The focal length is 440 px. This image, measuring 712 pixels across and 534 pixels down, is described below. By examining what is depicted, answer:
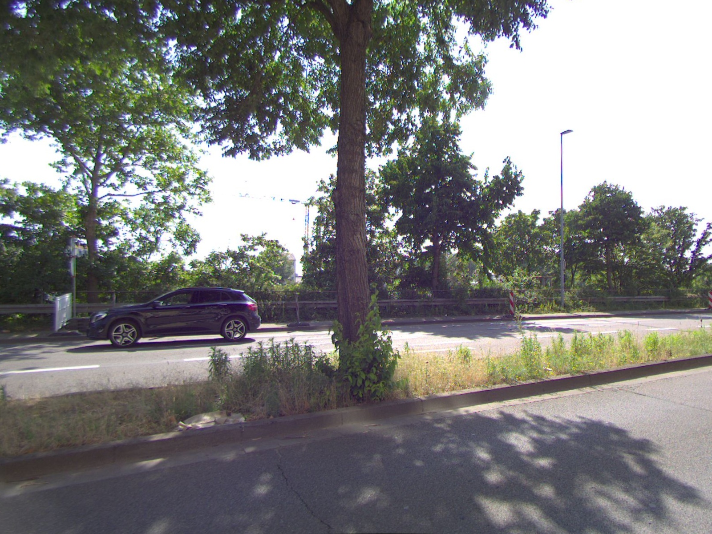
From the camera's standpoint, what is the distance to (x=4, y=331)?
43.5 feet

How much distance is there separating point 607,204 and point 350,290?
2922 cm

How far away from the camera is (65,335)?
13.1 metres

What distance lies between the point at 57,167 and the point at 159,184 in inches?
177

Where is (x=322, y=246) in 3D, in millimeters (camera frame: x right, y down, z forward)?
(-1695, -1044, 22935)

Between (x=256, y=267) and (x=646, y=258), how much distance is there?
92.1 ft

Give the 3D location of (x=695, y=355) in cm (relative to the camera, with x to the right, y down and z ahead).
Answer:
(635, 160, 777)

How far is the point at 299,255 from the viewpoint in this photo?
84.7ft

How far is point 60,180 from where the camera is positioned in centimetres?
2017

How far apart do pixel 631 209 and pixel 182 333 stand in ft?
92.1

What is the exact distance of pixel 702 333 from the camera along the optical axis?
9450mm

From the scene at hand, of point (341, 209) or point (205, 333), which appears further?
point (205, 333)

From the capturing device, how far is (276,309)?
43.3 ft

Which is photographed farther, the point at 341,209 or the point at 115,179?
the point at 115,179

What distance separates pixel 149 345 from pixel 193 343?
916 mm

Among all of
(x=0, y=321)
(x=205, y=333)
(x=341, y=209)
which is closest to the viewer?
(x=341, y=209)

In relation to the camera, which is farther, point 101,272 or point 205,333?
point 101,272

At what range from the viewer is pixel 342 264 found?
581 centimetres

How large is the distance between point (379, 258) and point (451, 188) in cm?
499

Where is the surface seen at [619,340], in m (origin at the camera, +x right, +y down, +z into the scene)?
(5.13, 1.37, 8.17)

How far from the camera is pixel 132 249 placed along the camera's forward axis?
1970cm

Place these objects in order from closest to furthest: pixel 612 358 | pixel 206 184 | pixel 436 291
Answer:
pixel 612 358 → pixel 206 184 → pixel 436 291

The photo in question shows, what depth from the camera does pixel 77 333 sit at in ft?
44.1
